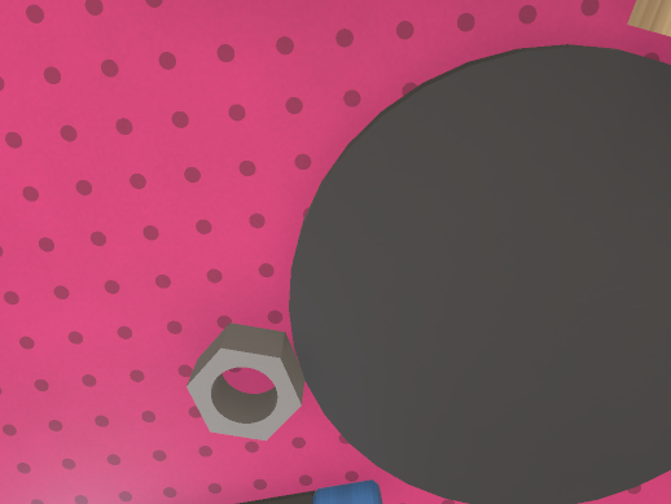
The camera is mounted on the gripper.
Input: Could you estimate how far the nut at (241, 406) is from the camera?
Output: About 14.5 cm.
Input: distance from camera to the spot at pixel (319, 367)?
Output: About 14.2 cm.
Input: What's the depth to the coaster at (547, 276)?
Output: About 13.2 cm.
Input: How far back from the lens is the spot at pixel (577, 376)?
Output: About 14.0 cm.
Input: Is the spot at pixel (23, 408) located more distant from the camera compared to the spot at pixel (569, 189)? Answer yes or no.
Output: Yes.
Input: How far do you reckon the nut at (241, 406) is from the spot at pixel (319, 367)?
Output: About 1.8 cm.
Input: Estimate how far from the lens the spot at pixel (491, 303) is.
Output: About 13.5 cm.
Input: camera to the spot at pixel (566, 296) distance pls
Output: About 13.4 cm.
